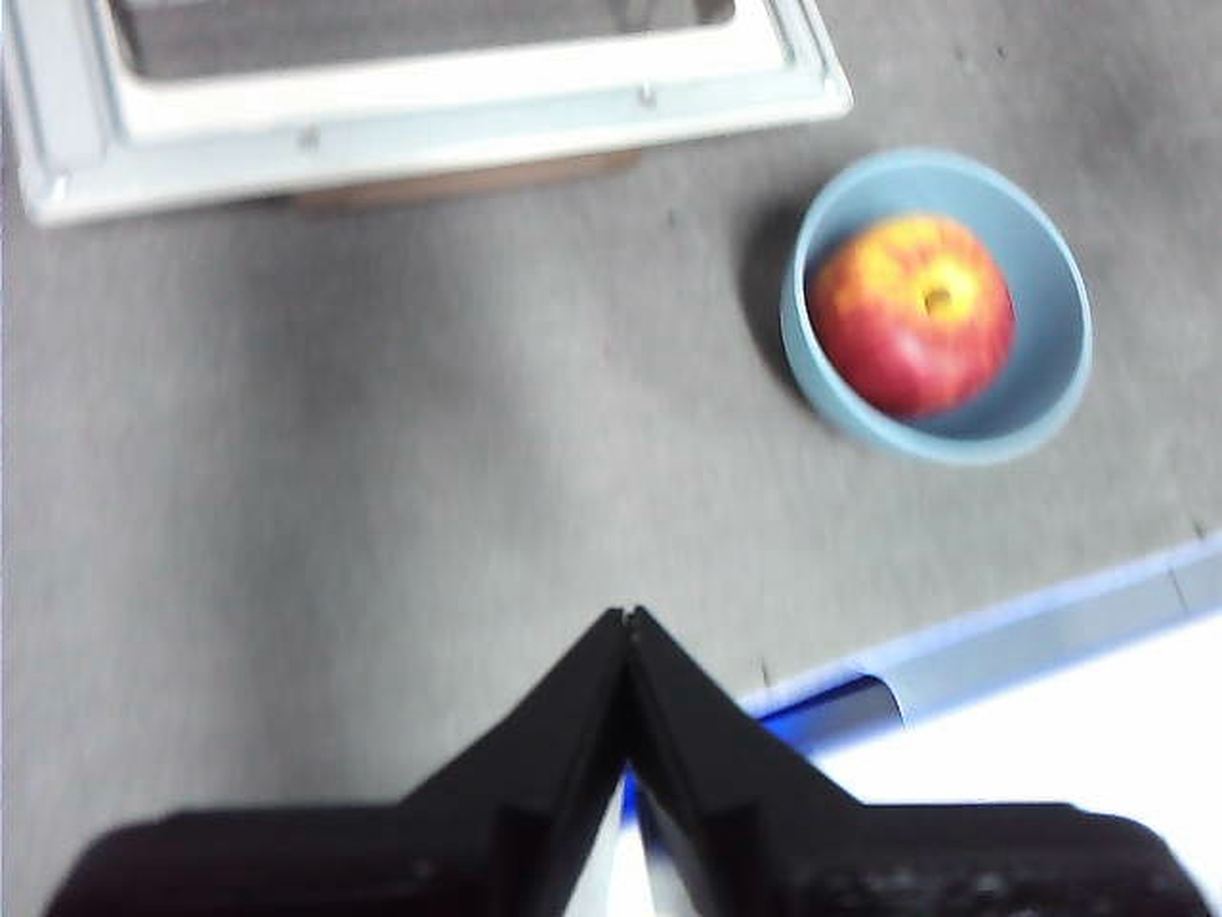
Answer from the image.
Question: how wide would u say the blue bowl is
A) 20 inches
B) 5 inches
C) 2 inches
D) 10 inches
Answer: B

